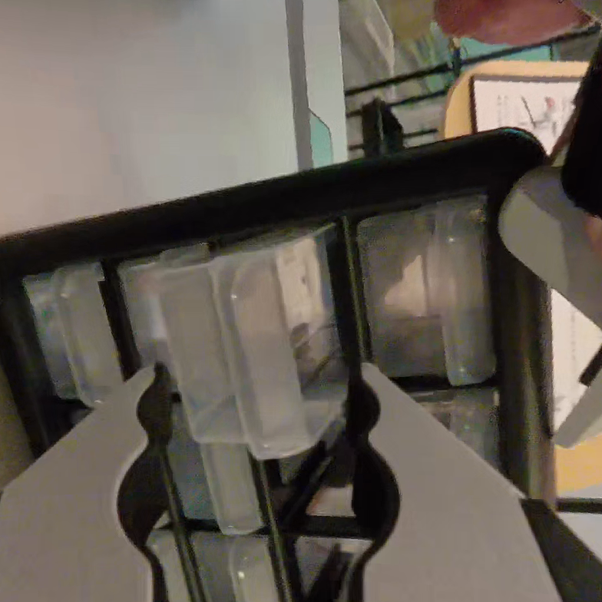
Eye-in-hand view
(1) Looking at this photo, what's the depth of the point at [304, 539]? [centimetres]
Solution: 24.8 centimetres.
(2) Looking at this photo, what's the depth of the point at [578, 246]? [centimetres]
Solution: 16.7 centimetres.
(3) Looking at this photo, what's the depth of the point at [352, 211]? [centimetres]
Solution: 19.7 centimetres.
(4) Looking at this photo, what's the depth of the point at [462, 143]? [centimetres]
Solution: 18.6 centimetres.
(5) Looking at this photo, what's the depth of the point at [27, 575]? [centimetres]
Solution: 7.1 centimetres.
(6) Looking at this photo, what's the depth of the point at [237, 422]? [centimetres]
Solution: 19.8 centimetres.
